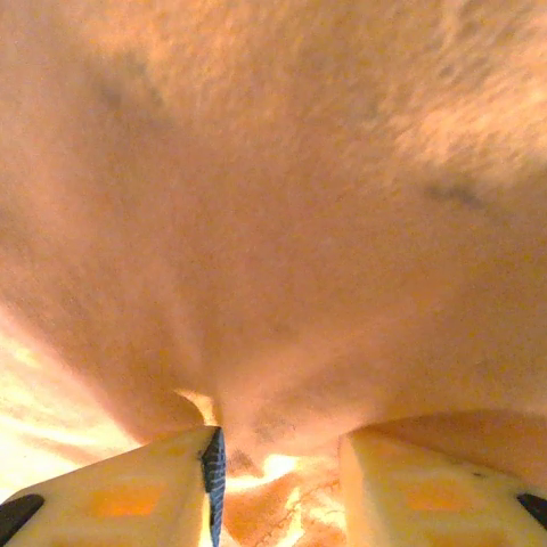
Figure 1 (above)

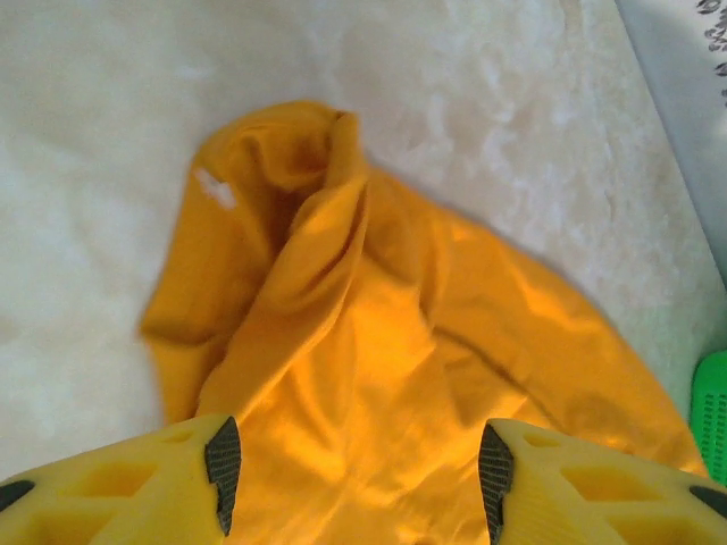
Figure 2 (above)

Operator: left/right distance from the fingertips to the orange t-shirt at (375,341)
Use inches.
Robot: Maybe 0.3 in right.
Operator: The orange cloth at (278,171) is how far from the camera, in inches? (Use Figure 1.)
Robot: Estimated at 2.3 in.
